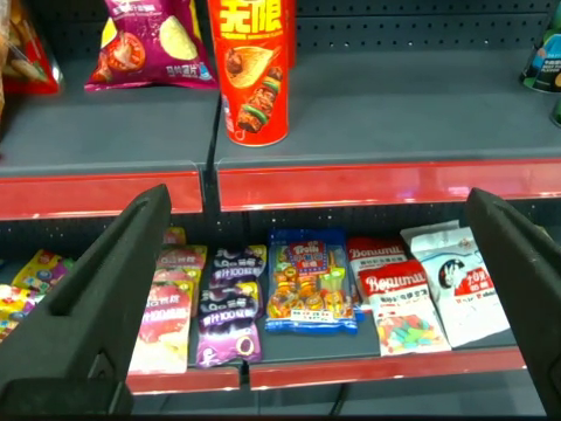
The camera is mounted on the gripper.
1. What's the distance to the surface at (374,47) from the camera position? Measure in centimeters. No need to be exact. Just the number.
58
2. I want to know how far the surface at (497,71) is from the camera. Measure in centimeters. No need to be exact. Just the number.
53
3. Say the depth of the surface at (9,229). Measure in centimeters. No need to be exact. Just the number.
80
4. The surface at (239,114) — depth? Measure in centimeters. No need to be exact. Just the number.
37
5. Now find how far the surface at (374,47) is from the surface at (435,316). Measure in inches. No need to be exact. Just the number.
18
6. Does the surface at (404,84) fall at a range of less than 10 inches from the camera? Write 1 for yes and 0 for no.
0
